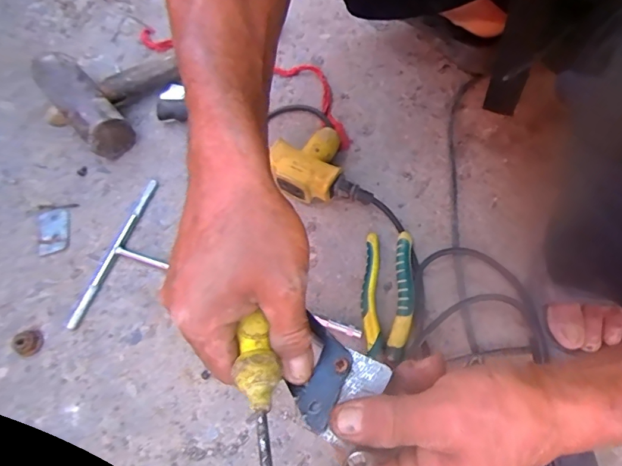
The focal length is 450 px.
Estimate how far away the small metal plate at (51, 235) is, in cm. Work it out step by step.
Endpoints: (53, 209), (53, 253)
Real size ~ 5.0 cm
Size in the image = 253 - 209 = 44 px
Depth = focal length * real size / size in the image = 450 * 5.0 / 44 = 51.1 cm
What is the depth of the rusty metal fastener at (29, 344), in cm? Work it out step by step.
Endpoints: (10, 342), (43, 342)
Real size ~ 3.3 cm
Size in the image = 43 - 10 = 33 px
Depth = focal length * real size / size in the image = 450 * 3.3 / 33 = 45.0 cm
